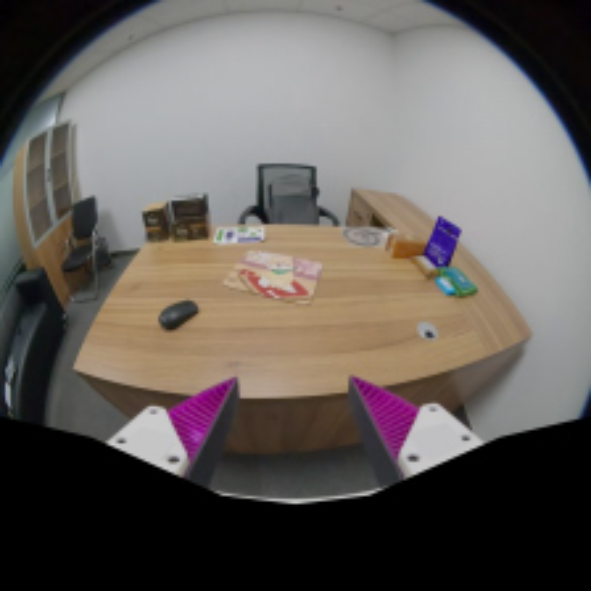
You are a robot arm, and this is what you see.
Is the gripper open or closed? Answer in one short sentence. The gripper is open.
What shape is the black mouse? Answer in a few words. a rounded oval
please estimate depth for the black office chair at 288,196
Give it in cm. about 141.5 centimeters
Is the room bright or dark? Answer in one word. Bright
